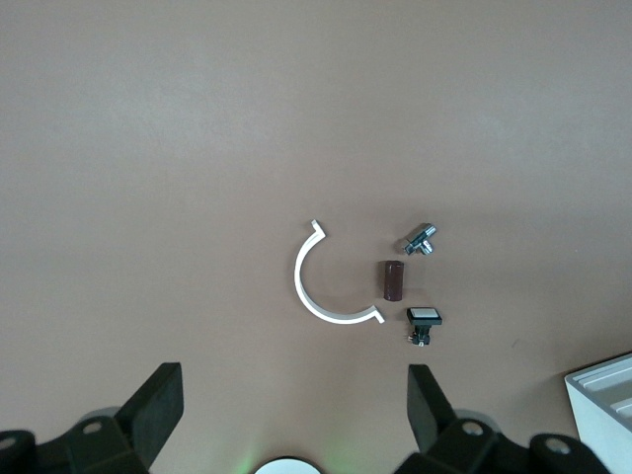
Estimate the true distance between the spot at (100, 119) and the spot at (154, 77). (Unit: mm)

approximately 104 mm

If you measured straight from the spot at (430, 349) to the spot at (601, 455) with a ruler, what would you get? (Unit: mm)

approximately 325 mm

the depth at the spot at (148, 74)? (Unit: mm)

approximately 552 mm

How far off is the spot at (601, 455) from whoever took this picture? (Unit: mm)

approximately 630 mm

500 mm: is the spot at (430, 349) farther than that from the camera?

yes

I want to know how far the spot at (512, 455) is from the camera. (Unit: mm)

approximately 101 mm

